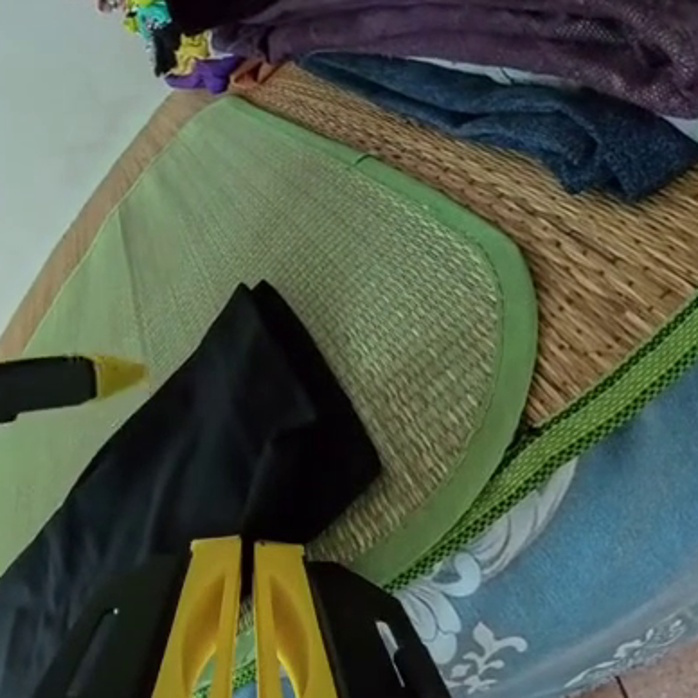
In this photo, of point (x=643, y=342) and point (x=574, y=252), the more distant one is point (x=574, y=252).
The camera is separated from point (x=430, y=477) by 27.4 centimeters.
Point (x=565, y=470) sits 24.5 centimeters from the camera.
The scene depth at point (x=592, y=411) is 24.5 centimeters.
